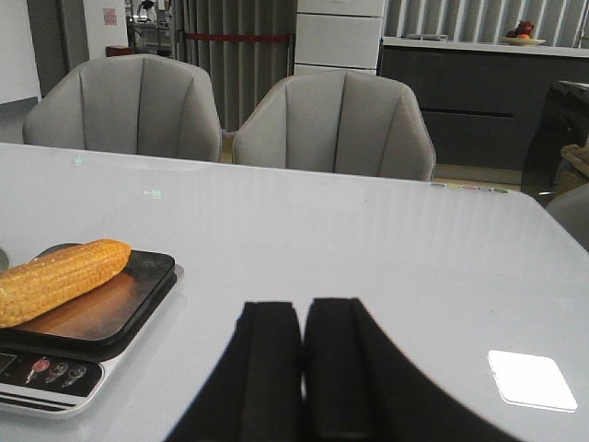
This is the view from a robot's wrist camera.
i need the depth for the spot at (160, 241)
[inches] Approx. 23 inches.
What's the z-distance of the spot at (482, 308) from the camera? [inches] Approx. 19 inches.
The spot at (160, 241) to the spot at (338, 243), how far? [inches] Approx. 9 inches.
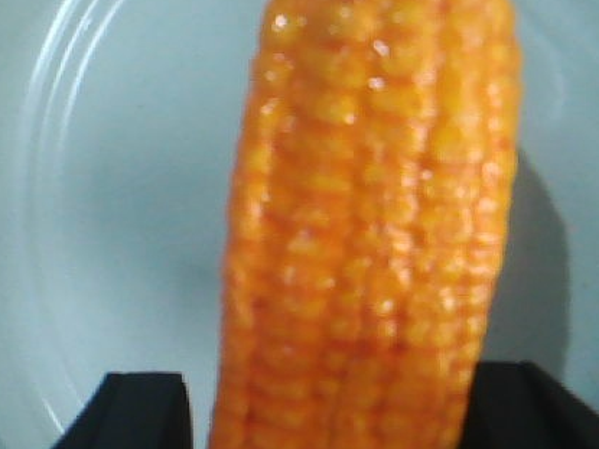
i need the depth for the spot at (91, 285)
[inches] Approx. 7 inches.
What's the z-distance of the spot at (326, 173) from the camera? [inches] Approx. 4 inches.
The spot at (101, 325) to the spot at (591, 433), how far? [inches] Approx. 5 inches.
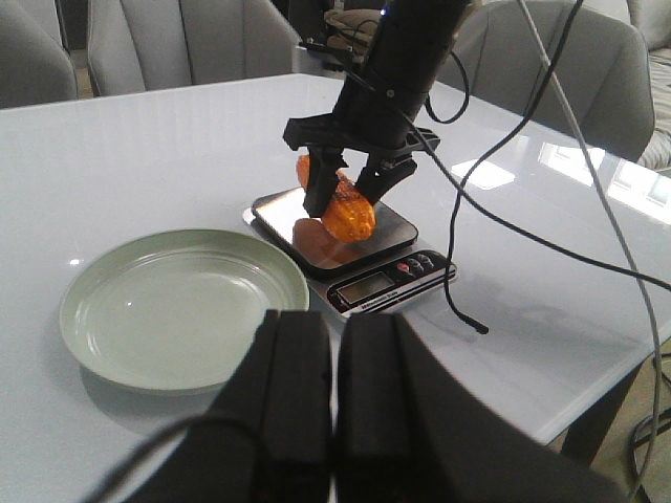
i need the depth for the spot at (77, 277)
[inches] Approx. 17 inches.
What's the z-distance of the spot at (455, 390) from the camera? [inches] Approx. 3 inches.
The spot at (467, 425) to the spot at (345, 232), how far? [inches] Approx. 16 inches.
